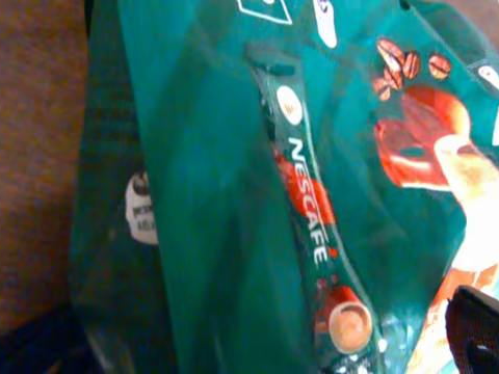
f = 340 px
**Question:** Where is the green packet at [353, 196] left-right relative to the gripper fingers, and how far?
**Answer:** right 1.6 cm

